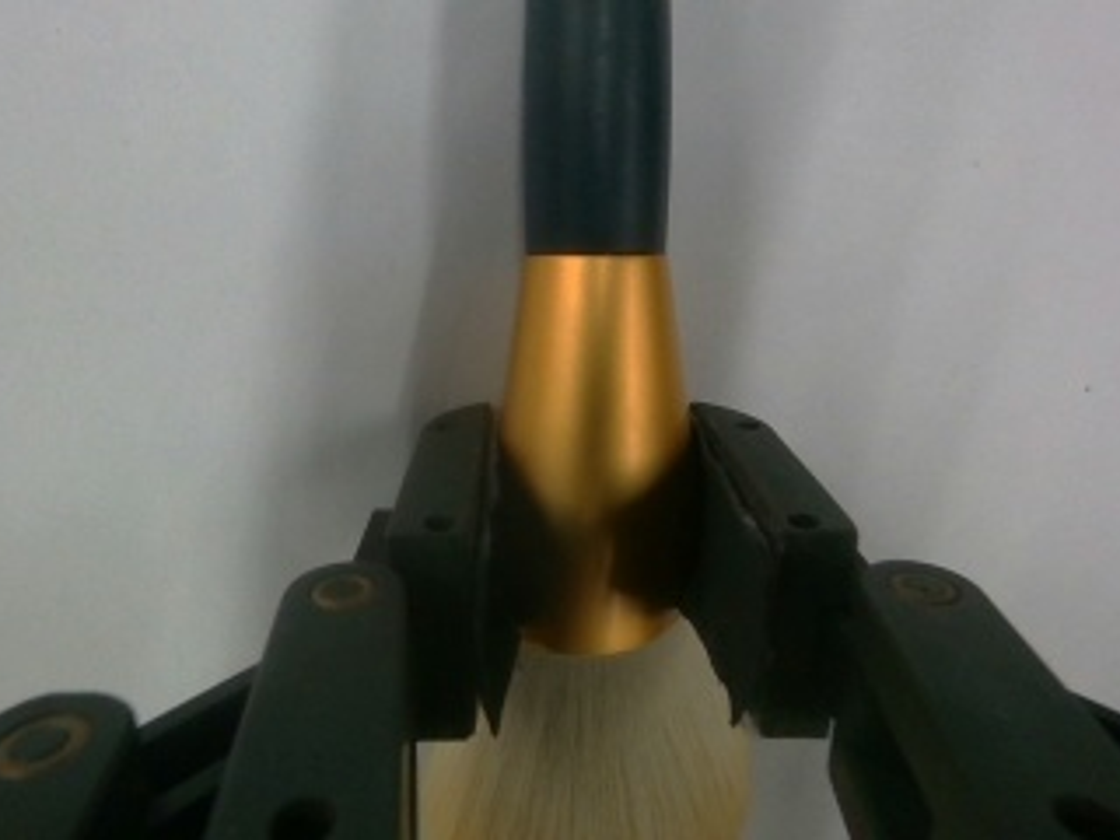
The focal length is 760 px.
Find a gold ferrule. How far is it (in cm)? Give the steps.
Position in the image: (593, 404)
Endpoints: (594, 257), (594, 652)
Size in the image = 652 - 257 = 395 px
True size ≈ 4.2 cm
Distance = focal length × true size / size in the image = 760 × 4.2 / 395 = 8.1 cm
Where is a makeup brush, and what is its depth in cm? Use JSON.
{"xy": [614, 761], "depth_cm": 8.8}
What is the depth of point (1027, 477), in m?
0.127
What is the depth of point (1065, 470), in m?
0.128
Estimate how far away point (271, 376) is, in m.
0.097
